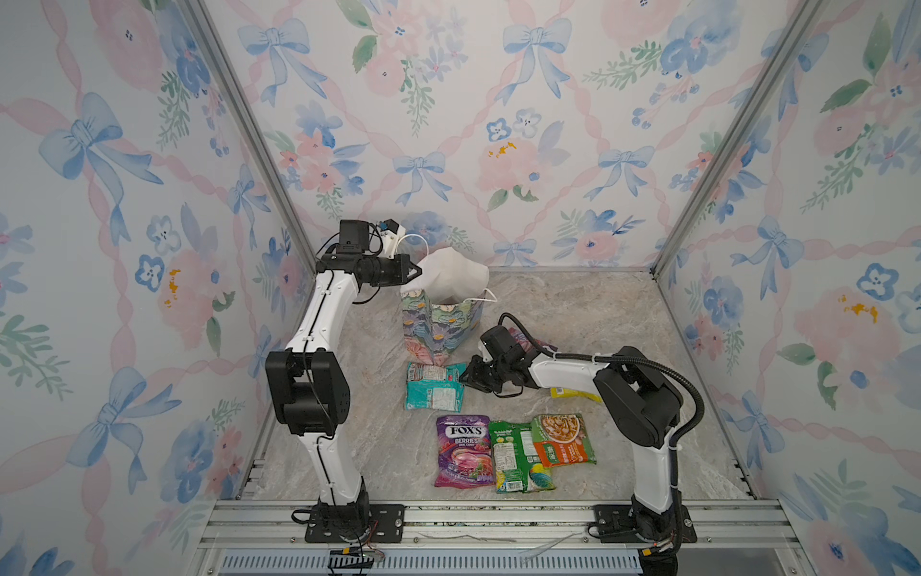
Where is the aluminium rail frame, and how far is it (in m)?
(439, 539), 0.741 m
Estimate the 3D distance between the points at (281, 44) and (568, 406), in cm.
106.4
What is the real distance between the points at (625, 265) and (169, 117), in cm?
127.7
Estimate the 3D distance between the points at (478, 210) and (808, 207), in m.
0.758
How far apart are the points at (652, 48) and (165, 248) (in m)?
1.049
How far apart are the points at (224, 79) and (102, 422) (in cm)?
71.2
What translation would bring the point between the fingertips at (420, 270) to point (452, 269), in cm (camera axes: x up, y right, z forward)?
0.8, 7.7, 3.2
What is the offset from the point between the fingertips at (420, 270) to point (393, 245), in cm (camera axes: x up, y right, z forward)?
5.0, -5.1, -8.2
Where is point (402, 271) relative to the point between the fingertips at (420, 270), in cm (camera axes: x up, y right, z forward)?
-1.2, -2.5, -10.8
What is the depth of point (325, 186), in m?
1.028
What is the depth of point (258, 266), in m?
0.946
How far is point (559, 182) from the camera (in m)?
1.021
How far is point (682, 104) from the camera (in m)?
0.861
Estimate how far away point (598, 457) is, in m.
0.845
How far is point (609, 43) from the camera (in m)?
0.776
